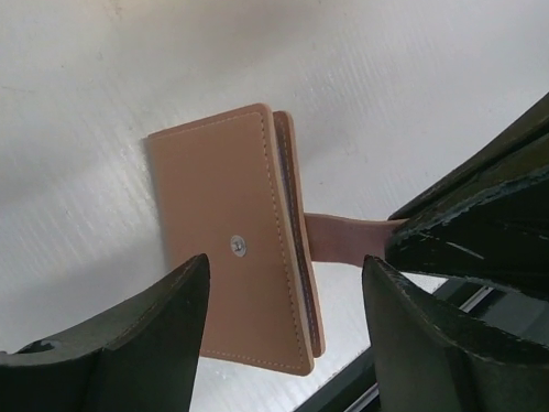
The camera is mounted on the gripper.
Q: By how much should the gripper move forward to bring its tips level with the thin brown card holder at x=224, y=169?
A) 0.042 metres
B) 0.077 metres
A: A
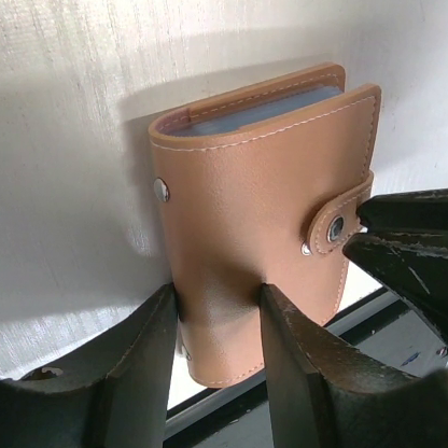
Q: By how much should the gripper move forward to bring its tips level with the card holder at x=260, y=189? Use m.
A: 0.009 metres
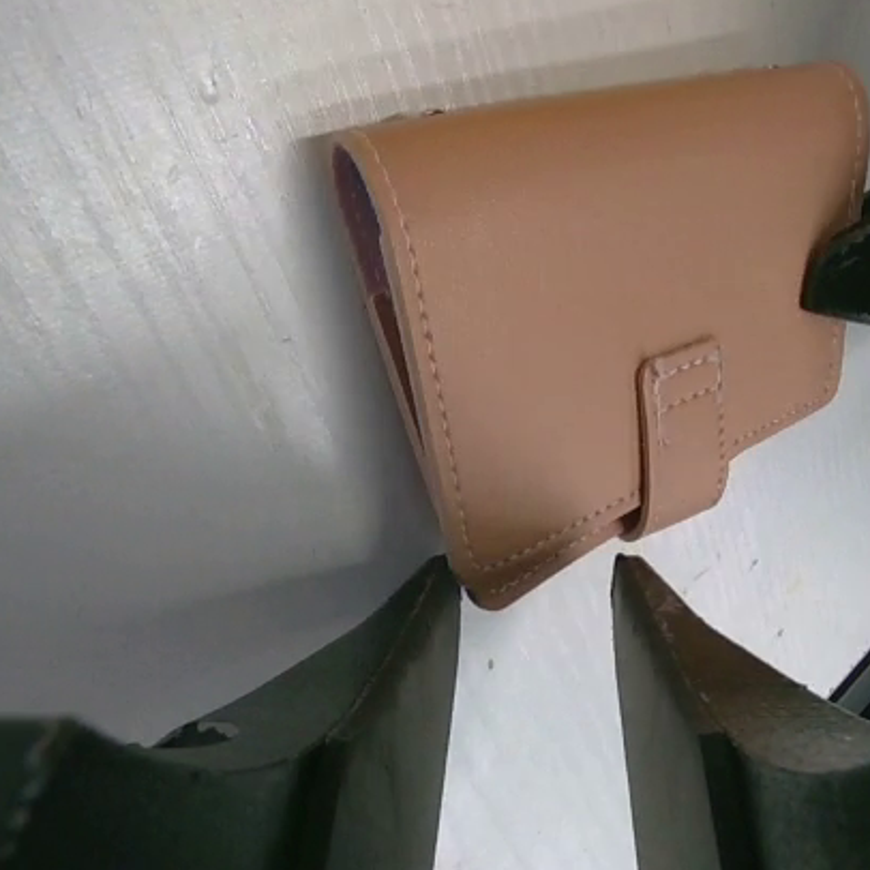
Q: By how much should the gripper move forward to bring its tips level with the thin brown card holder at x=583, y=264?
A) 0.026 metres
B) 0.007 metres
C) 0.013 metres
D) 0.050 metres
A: A
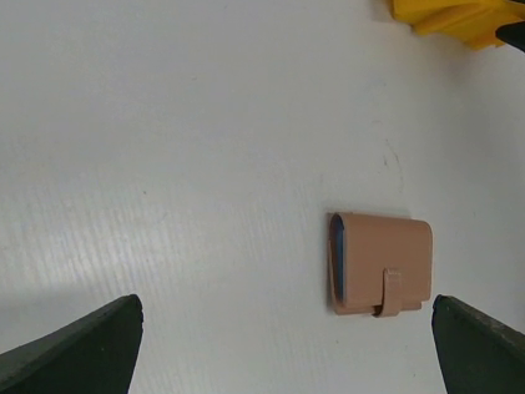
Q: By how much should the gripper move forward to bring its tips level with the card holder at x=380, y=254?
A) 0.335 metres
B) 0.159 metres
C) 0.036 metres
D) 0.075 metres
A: B
